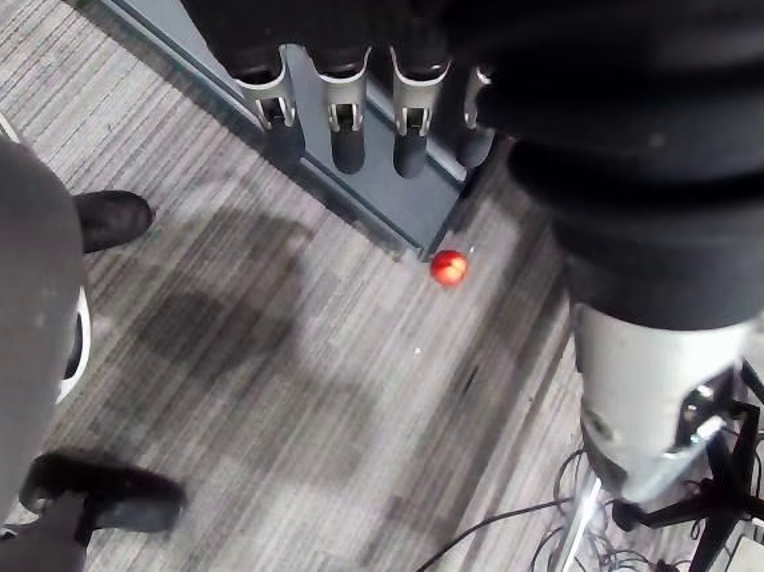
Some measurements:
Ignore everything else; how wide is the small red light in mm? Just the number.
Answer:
63
